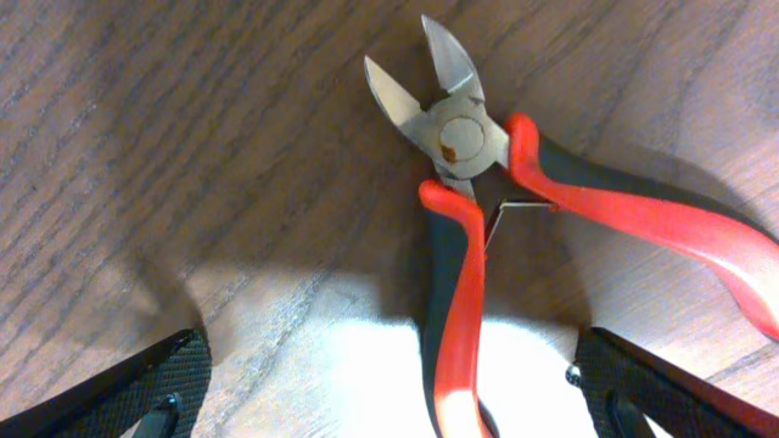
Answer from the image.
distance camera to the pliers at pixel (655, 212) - 0.073 m
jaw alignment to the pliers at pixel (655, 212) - right: 0.050 m, then up: 0.042 m
